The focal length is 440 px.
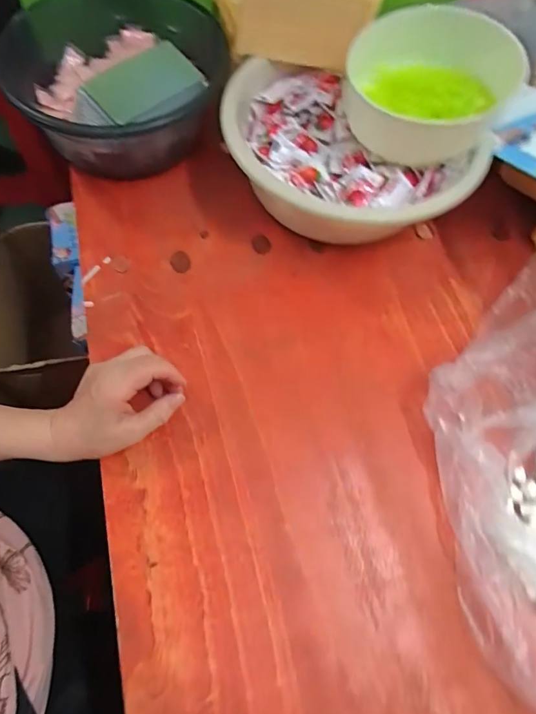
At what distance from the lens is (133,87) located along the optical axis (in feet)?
1.613

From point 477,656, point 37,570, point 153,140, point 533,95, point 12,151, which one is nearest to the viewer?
point 37,570

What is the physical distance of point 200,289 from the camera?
0.498 metres

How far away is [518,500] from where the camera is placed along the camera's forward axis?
1.419ft

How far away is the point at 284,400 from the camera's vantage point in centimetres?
45.7

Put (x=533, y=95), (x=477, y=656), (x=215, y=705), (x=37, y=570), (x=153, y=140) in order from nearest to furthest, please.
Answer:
(x=37, y=570), (x=215, y=705), (x=477, y=656), (x=153, y=140), (x=533, y=95)

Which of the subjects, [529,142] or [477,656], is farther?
[529,142]

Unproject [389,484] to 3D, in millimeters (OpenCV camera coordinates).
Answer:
(113, 125, 431)

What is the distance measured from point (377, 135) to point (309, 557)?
1.681 feet

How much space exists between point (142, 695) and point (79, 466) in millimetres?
336

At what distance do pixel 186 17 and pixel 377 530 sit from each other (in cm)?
64.1

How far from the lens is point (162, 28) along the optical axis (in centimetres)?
57.4

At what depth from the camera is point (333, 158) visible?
51.3cm

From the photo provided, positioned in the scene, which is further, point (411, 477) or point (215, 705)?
point (411, 477)

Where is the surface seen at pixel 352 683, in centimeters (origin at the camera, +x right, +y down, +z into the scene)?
(6.8, 27.3, 36.2)

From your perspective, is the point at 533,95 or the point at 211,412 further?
the point at 533,95

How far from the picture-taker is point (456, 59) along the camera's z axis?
500mm

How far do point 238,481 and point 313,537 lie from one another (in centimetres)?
8.4

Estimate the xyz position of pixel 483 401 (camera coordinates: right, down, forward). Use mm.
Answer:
(190, 41, 415)

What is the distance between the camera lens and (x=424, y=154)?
589 millimetres

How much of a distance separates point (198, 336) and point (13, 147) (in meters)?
1.499

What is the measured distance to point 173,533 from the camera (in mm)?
389

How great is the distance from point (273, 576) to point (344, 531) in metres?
0.078
